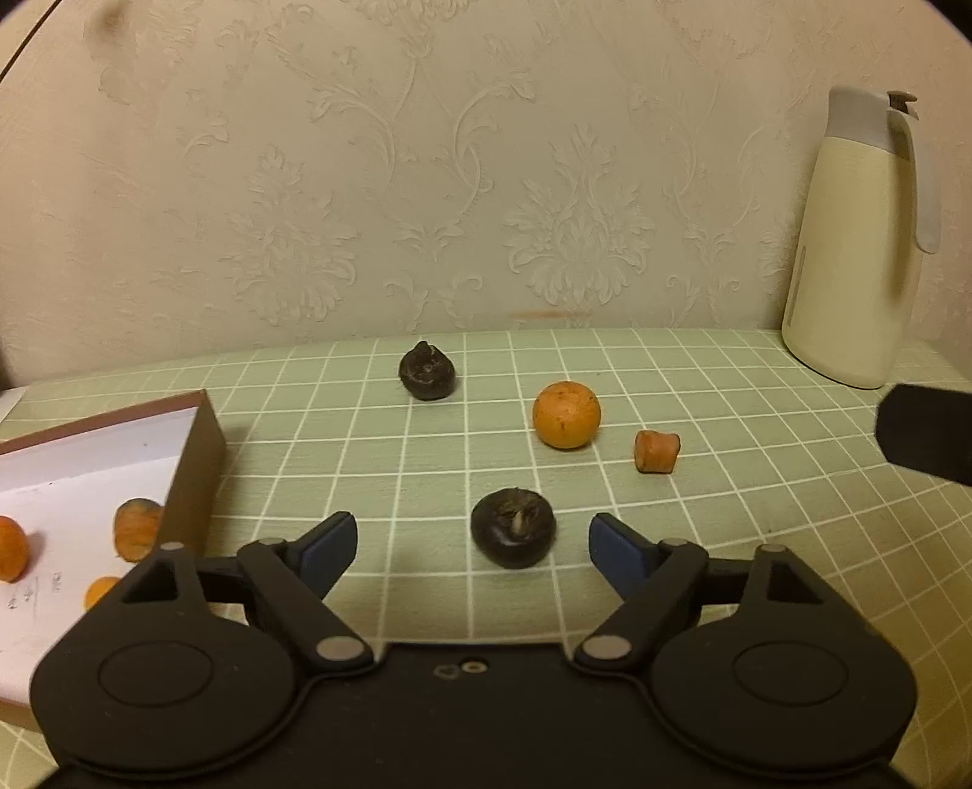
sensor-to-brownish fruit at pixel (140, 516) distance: 7in
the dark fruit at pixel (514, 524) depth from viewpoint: 7in
